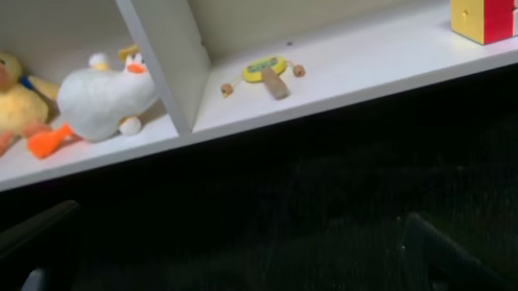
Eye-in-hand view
The cube is positioned to the gripper's right.
For the fingertips to be even with the cube, the arm must advance 22 centimeters.
